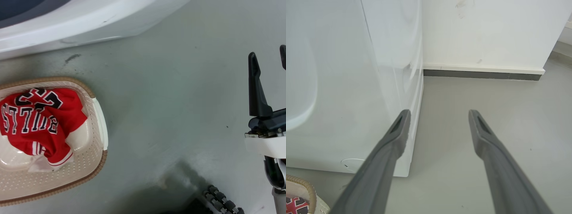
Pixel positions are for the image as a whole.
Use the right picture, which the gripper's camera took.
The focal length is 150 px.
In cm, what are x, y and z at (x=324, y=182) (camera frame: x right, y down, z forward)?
(-31.6, 22.8, 45.3)

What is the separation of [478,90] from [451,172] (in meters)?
0.46

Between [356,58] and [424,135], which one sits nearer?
[356,58]

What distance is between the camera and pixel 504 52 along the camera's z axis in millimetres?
725

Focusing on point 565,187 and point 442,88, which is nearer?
point 565,187

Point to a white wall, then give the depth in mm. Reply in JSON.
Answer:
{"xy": [485, 36], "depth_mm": 685}

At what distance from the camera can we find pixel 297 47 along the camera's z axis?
0.621 feet

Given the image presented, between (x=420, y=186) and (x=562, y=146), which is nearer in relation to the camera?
(x=420, y=186)

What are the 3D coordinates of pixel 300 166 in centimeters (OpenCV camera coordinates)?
(-38.4, 17.9, 44.3)

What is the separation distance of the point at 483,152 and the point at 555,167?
1.901 feet

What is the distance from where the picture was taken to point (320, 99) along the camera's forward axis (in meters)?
0.23

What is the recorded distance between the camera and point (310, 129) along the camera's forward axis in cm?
28.5

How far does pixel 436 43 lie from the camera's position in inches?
29.19

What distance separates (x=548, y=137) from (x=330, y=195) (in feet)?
2.55

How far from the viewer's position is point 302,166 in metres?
0.44

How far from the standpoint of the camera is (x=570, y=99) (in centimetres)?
70.9

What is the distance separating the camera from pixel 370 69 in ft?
0.60

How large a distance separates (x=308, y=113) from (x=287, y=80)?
0.199 ft
